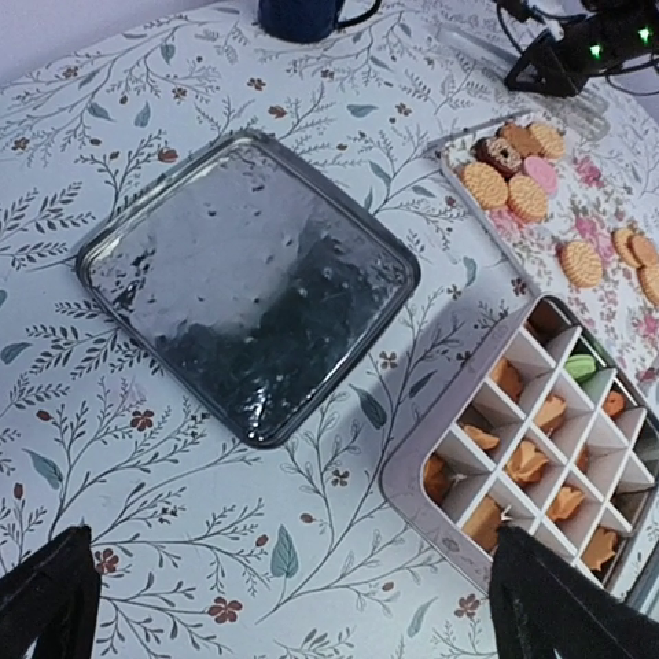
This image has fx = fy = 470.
To get the tray @ 630,446 out of the picture by the shortest sideways route, do I slide it left or right? right
Starting at the middle of the photo, does the path to the cookie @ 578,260 head away from or towards the left border? away from
